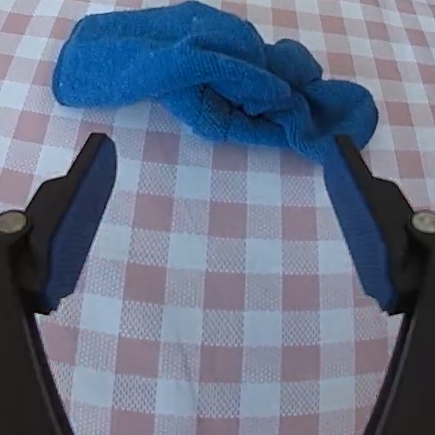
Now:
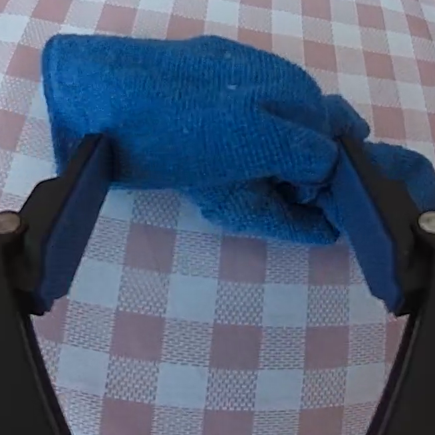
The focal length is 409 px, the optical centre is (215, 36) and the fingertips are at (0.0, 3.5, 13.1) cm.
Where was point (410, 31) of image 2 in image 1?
[361, 1]
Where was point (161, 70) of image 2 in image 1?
[164, 28]
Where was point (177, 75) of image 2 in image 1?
[177, 32]
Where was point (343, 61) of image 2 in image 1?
[304, 23]
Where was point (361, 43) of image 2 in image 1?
[318, 10]
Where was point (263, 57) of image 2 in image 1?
[241, 20]
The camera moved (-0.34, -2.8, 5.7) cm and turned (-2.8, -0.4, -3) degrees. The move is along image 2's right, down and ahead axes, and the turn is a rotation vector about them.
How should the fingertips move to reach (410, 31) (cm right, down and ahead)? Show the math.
Match in image 1: (361, 1)
Lens distortion: too large to triangulate
Estimated depth ≈ 19.3 cm
Right of the camera ≈ 10.0 cm
Down from the camera ≈ -0.3 cm
From the fingertips = (right, down, depth) - fingertips = (10.0, -0.3, 19.3) - (0.0, 3.5, 13.1) = (10.0, -3.8, 6.2) cm
Would closing now pinch that exact spot? no
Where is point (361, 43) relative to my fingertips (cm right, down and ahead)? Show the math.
Match in image 1: (318, 10)
Lens distortion: small
Without the rotation = (318, 10) rotated by (2.8, 0.4, 3) degrees = (323, -5)
Shift in y = -5 - 43 = -48 px
Pixels from centre = -5 - 36 = -41 px
Depth = (focal length · move down - pixels from centre · move ahead) / shift = (409 · (-2.8) - (-41) · 5.7) / (-48) = (-1145.2 - (-233.7)) / (-48) = -911.5 / (-48) = 19.0 cm
Right of the camera ≈ 7.1 cm
Down from the camera ≈ 0.3 cm
From the fingertips = (right, down, depth) - fingertips = (7.1, 0.3, 19.0) - (0.0, 3.5, 13.1) = (7.1, -3.2, 5.9) cm
Would closing now pinch that exact spot? no
